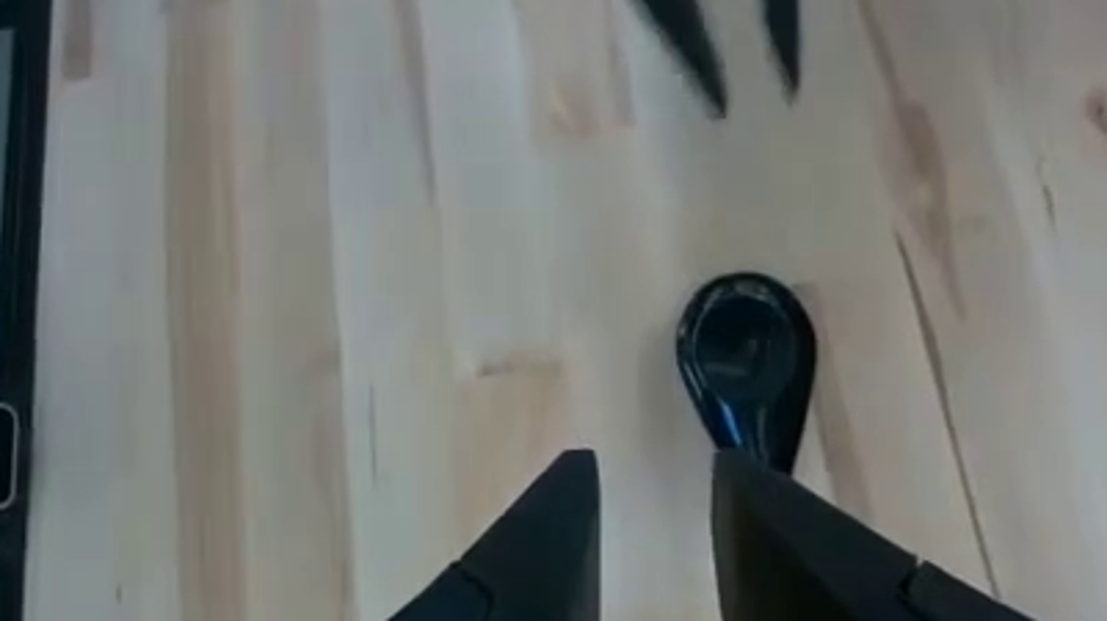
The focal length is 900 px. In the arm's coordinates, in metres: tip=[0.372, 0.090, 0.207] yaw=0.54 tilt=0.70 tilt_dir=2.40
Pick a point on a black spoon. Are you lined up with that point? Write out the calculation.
Black spoon: at (746, 365)
Where the gripper would land if it went straight down: (767, 582)
Offset right in the picture ≈ -0.002 m
Offset up in the picture ≈ 0.076 m
Picture right, in the arm's axes = (cos(yaw), sin(yaw)) = (cos(0.54), sin(0.54)) = (0.858, 0.514)
Picture up, in the arm's axes = (-sin(yaw), cos(yaw)) = (-0.514, 0.858)
Move = offset right × picture right + offset up × picture up = -0.002 × (0.858, 0.514) + 0.076 × (-0.514, 0.858) = (-0.041, 0.064) m
Goal = tip + move = (0.372, 0.090) + (-0.041, 0.064) = (0.331, 0.154) m
Length of the move = √((-0.041)² + 0.064²) = 0.076 m
Lined up (within 0.02 m)? 0.076 ≥ 0.02, so no
